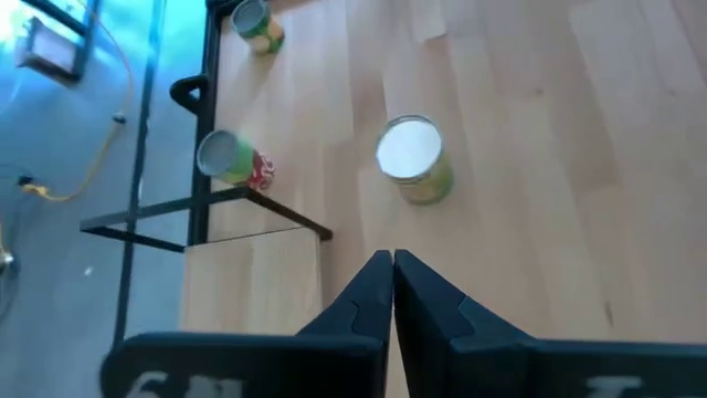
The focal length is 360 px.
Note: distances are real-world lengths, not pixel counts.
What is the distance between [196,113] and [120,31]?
2489 millimetres

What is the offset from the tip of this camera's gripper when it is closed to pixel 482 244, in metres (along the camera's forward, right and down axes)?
(0.281, 0.127, 0.028)

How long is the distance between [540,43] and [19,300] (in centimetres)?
274.6

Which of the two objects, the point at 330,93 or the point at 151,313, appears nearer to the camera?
the point at 330,93

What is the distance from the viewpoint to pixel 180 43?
7.072ft

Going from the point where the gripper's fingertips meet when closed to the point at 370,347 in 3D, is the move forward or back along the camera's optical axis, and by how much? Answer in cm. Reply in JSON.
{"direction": "back", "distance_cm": 7.4}

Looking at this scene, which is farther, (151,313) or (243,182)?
(151,313)

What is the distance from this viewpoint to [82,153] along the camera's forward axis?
7.157ft

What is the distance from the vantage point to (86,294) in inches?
71.86

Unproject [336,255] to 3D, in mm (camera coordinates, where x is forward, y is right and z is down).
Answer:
(449, -25, 67)

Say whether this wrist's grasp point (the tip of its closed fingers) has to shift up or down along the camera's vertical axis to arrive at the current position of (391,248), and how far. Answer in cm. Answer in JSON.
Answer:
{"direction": "down", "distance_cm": 3.6}

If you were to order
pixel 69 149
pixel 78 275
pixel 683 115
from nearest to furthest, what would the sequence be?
pixel 683 115
pixel 78 275
pixel 69 149

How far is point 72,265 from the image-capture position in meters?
1.93

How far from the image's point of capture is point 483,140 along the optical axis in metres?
0.42

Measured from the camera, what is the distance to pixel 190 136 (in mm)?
1868

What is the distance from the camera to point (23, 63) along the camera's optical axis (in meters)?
2.35

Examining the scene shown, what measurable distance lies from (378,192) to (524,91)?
211 mm

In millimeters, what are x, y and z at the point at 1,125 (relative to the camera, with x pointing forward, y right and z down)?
(2618, -2618, -565)

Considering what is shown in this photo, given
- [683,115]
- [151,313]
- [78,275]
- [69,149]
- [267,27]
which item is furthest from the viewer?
[69,149]

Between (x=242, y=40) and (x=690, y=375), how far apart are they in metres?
0.71

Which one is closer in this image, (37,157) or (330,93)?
(330,93)

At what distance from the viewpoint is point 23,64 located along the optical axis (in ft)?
7.74

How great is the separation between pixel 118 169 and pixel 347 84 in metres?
2.00

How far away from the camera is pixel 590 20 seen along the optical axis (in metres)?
0.42

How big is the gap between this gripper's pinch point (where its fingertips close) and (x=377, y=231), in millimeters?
330

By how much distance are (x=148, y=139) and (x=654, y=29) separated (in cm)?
219.9

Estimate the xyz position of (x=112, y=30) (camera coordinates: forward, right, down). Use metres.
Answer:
(2.480, -1.713, -1.203)
